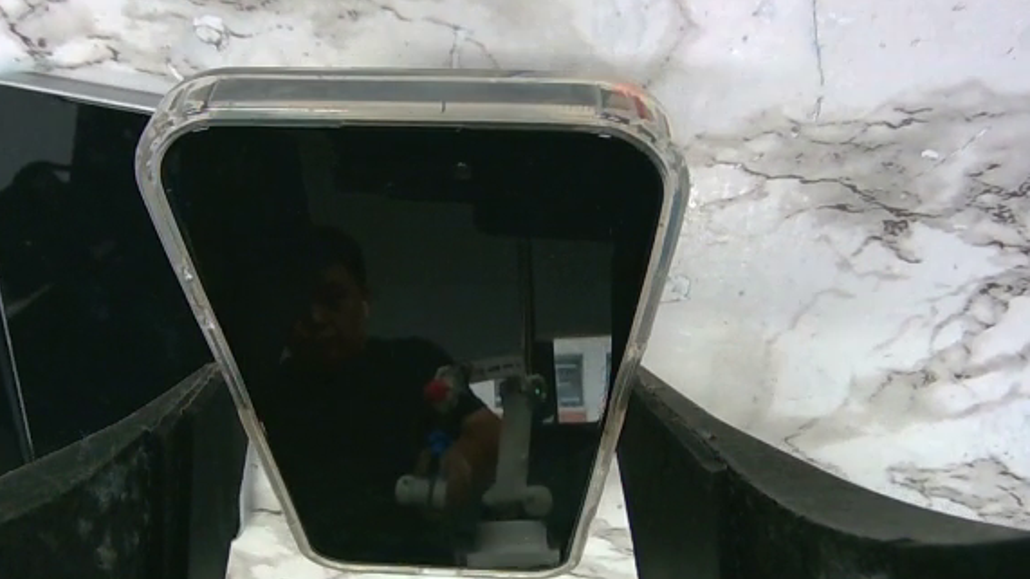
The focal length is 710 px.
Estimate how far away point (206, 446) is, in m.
0.117
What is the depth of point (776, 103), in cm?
15.9
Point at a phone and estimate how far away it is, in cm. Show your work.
Pixel: (419, 269)
Endpoints: (195, 317), (651, 328)
Apparent span = sqrt((651 - 195)**2 + (328 - 317)**2) = 456 px
Actual span ~ 7.6 cm
Depth = focal length * actual span / apparent span = 710 * 7.6 / 456 = 11.8 cm
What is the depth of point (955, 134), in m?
0.157
